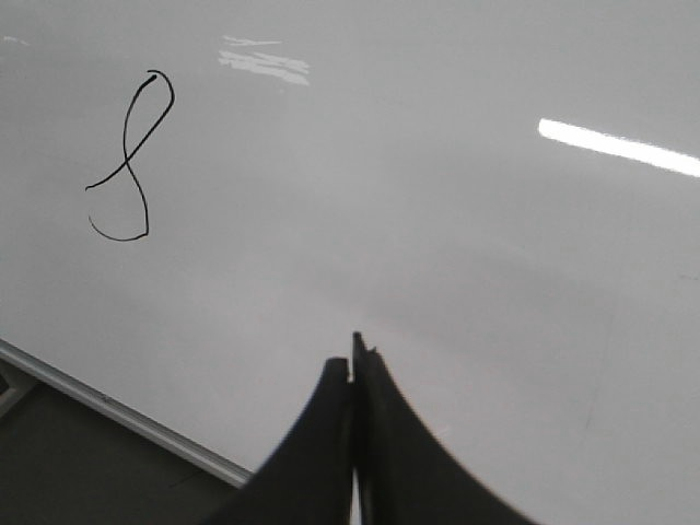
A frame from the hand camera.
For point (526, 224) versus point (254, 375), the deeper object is point (254, 375).
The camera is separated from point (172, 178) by 41.8 cm.
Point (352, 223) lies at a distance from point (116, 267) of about 21.8 cm.
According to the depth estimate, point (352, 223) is 36.5 cm from the camera.
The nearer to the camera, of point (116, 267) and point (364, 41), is point (364, 41).
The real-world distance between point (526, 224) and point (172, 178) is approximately 26.3 cm.
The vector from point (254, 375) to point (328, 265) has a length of 11.2 cm.
